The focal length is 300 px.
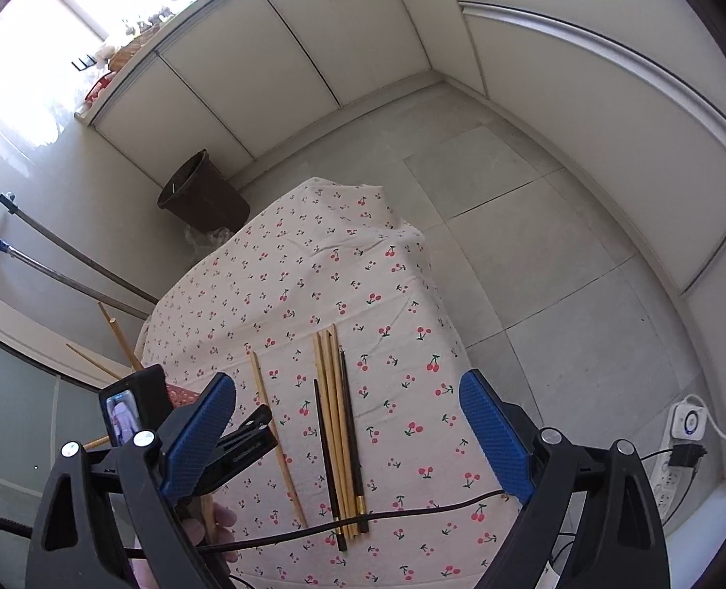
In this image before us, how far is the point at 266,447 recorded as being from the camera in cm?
20.5

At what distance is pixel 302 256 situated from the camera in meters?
0.420

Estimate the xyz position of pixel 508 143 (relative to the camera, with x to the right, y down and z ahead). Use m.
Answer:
(0.424, -0.433, 0.709)

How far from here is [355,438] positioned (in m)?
0.281

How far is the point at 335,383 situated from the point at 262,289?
19.1 centimetres

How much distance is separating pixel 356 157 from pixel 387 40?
493 millimetres

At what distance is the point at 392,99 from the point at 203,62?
0.746 metres

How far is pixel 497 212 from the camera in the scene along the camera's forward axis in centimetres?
63.1

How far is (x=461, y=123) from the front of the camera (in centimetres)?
82.3

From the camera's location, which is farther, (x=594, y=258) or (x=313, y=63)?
(x=313, y=63)

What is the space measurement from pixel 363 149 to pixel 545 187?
0.620 metres

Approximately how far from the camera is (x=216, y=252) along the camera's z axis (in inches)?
20.84

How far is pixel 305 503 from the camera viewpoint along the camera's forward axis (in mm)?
263

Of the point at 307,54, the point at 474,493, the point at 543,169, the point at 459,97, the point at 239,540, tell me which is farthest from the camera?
the point at 459,97

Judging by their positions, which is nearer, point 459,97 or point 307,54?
point 307,54

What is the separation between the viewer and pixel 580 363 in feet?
1.383

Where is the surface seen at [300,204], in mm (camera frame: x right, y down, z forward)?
(-104, -151, 481)

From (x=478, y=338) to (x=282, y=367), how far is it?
1.195 feet

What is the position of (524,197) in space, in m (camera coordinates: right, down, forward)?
(0.389, -0.232, 0.615)

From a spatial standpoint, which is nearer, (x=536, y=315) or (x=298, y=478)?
(x=298, y=478)

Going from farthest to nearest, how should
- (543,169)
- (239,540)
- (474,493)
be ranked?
1. (543,169)
2. (239,540)
3. (474,493)

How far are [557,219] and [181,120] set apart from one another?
4.082 feet

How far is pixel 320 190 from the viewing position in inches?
19.25
